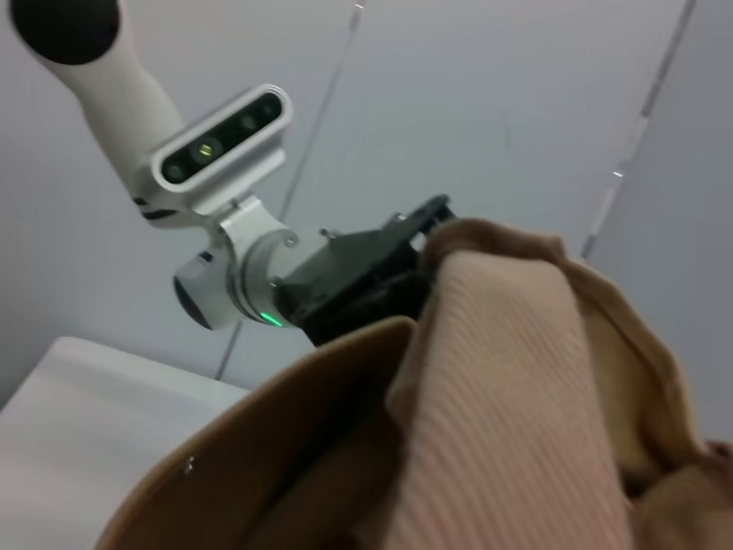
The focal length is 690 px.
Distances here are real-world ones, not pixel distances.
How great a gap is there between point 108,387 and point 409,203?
1.390 ft

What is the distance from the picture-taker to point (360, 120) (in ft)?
2.831

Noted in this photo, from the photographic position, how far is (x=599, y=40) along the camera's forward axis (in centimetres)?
91.1

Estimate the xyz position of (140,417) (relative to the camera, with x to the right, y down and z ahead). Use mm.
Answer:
(-224, 135, 669)

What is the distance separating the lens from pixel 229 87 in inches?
32.23

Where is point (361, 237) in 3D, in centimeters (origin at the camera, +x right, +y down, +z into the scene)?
(-0.6, -1.7, 30.3)

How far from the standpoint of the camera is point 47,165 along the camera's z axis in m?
0.780

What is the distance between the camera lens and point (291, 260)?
0.332m

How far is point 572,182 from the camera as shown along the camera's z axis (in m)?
0.944

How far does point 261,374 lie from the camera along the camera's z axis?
0.901m

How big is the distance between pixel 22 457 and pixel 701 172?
0.754m

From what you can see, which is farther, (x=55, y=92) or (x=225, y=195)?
(x=55, y=92)

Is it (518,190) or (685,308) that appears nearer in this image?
(685,308)

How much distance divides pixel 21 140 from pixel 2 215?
87 mm

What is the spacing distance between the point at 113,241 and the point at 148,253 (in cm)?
4.0

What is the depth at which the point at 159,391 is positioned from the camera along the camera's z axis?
2.469 feet

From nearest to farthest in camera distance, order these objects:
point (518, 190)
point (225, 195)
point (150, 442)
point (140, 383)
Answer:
point (225, 195)
point (150, 442)
point (140, 383)
point (518, 190)

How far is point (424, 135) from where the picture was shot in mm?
885

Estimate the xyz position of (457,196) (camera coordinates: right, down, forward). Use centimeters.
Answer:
(10.9, -10.6, 91.2)

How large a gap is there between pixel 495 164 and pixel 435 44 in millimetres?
171

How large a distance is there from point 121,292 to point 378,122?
0.374 metres

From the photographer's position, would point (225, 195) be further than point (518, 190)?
No

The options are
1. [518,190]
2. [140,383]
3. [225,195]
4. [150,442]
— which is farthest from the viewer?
[518,190]
